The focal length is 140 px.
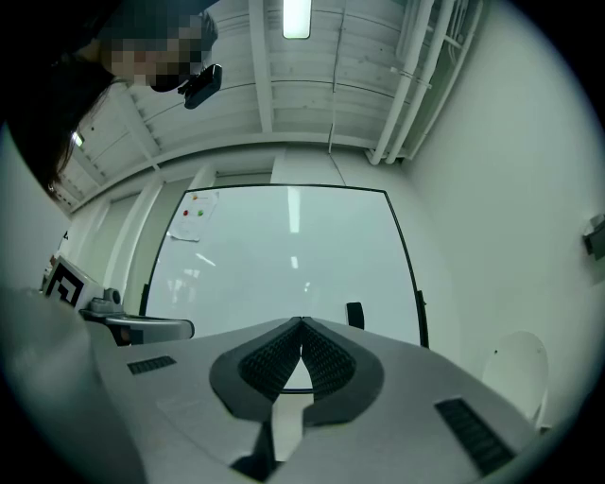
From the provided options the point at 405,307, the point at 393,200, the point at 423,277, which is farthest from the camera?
the point at 393,200

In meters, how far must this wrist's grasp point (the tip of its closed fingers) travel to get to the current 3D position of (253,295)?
0.431

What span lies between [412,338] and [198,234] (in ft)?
3.323

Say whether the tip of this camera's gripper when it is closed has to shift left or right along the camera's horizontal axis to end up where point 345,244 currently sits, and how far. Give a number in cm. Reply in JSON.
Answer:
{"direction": "right", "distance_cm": 18.4}

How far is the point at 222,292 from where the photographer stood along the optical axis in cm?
47.6

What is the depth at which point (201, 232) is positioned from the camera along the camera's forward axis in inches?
22.92

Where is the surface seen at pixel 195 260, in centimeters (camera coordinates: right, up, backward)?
(-46.0, -6.9, -52.2)

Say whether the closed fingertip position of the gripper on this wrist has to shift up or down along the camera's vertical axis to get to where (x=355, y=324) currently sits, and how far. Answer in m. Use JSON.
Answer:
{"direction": "down", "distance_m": 0.222}

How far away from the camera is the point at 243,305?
46.2 cm

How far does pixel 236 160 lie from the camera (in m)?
1.412

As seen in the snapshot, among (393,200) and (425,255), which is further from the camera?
(393,200)

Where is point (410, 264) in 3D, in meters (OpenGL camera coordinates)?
(0.487, -0.091, -0.557)

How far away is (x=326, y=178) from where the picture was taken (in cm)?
127.4

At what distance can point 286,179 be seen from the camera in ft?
4.075

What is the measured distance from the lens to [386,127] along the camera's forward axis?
1033 millimetres

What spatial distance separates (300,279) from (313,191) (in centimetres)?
45.6

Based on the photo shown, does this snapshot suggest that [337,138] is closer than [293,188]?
No

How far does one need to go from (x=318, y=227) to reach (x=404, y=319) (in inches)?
20.50

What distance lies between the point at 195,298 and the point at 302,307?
1.359 ft

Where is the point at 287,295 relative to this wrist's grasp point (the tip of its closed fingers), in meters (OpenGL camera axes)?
(-0.048, -0.128, -0.381)

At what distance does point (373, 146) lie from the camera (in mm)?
1374

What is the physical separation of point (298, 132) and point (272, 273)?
1.502 metres

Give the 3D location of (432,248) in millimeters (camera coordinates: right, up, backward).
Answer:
(1132, -34, -1002)

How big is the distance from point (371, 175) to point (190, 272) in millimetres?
1709

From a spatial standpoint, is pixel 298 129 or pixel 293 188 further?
pixel 298 129

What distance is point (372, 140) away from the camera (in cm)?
134.8

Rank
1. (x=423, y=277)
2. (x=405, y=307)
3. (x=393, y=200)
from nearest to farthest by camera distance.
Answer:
(x=405, y=307) < (x=423, y=277) < (x=393, y=200)
